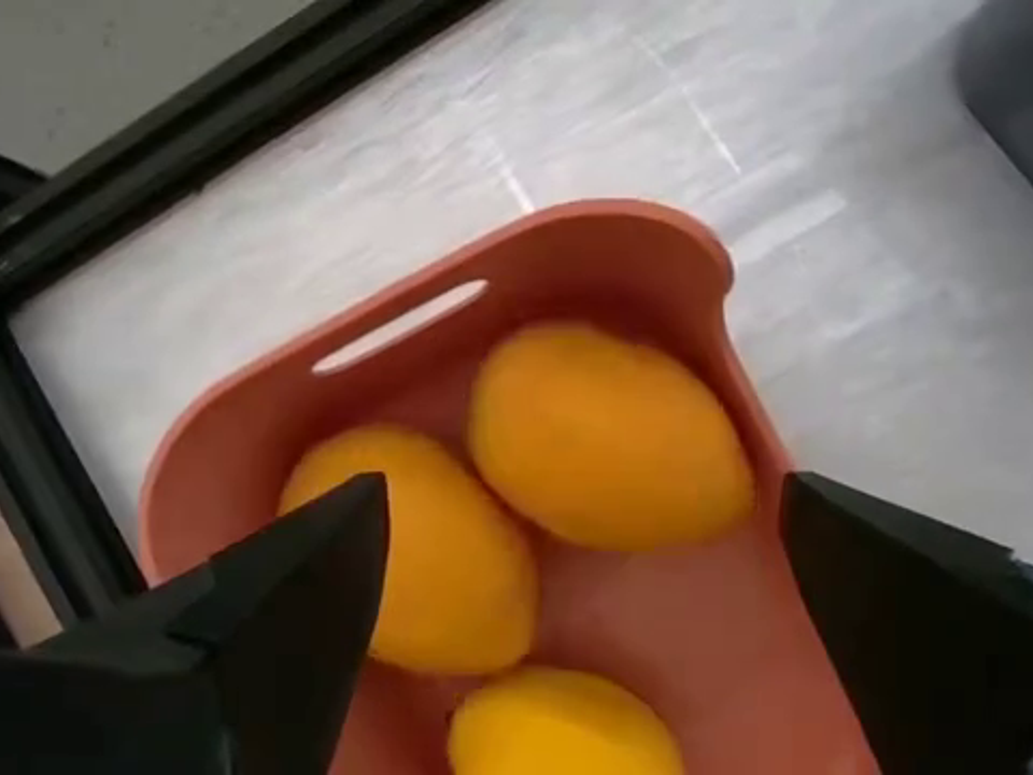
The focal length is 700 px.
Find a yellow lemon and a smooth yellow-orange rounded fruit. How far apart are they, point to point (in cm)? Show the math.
Yellow lemon: at (552, 722), depth: about 18.2 cm
Smooth yellow-orange rounded fruit: at (457, 616), depth: about 17.5 cm
Gap across the image: about 3.8 cm
Depth gap = 18.2 - 17.5 = 0.7 cm
Distance = sqrt(gap across the image^2 + depth gap^2) = sqrt(3.8^2 + 0.7^2) = 3.9 cm
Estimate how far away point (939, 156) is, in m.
0.214
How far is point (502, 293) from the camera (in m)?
0.172
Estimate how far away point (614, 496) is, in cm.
17.2
